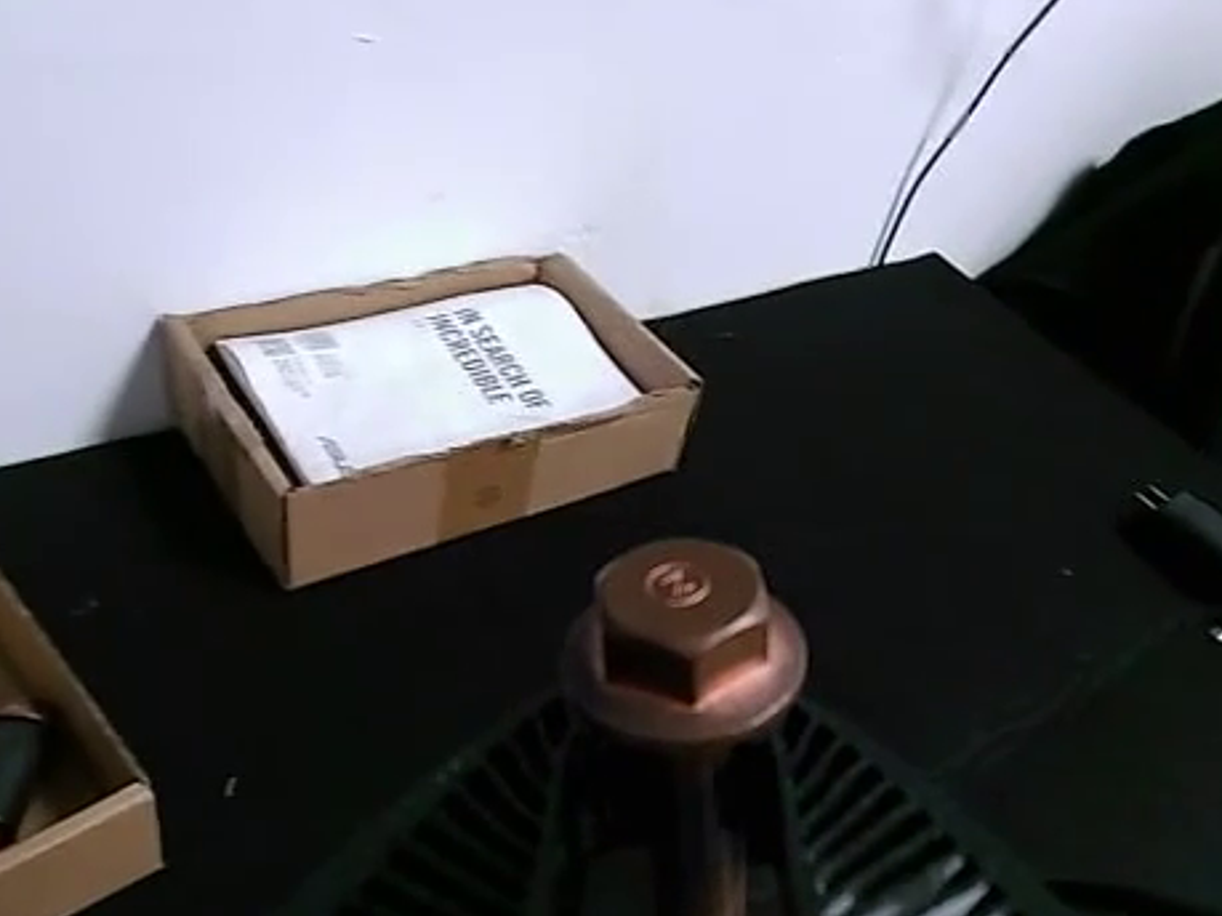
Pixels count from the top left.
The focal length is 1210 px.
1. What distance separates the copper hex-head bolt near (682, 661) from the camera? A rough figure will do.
11cm
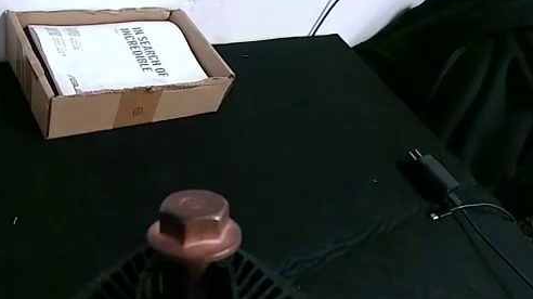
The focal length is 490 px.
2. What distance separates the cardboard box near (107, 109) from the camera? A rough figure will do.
40cm
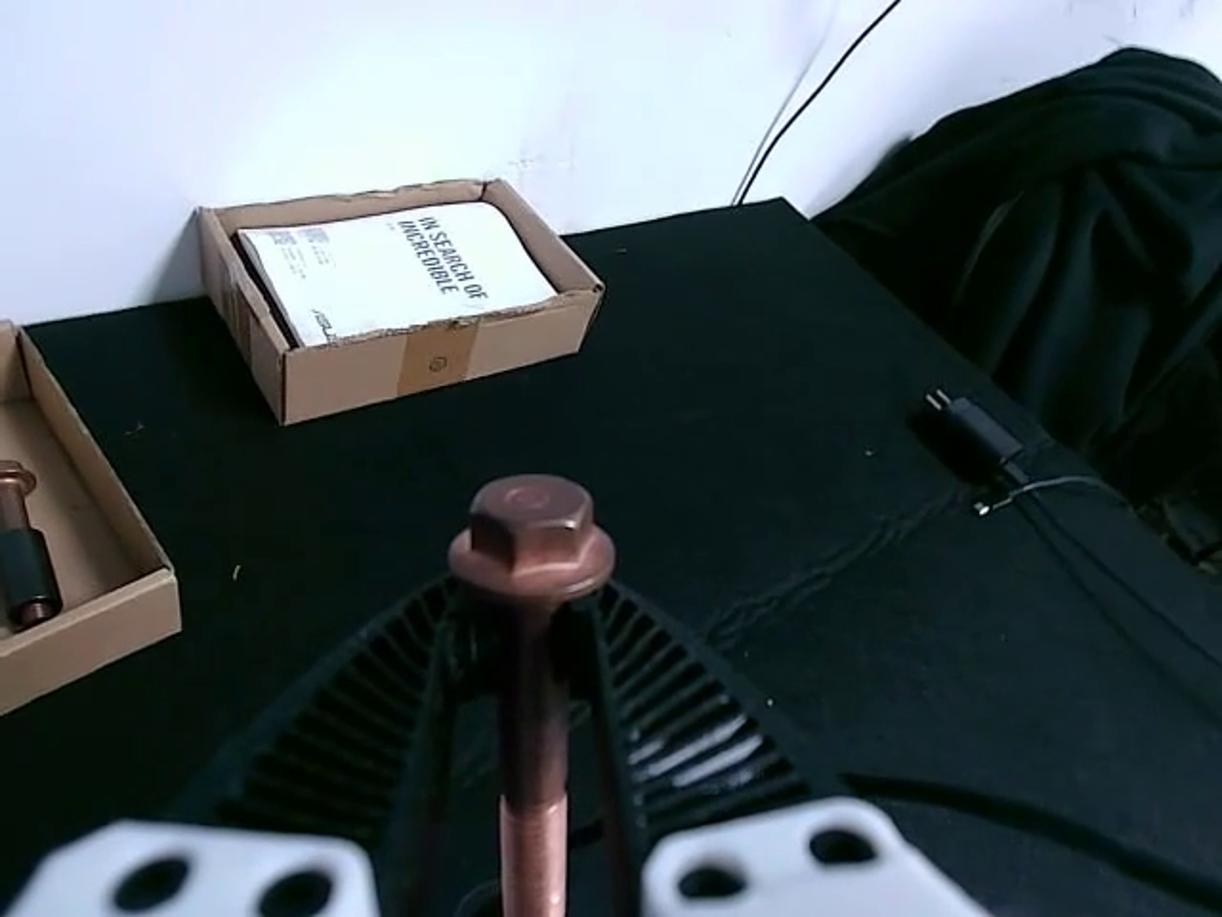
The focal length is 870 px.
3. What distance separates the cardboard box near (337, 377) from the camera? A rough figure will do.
39cm
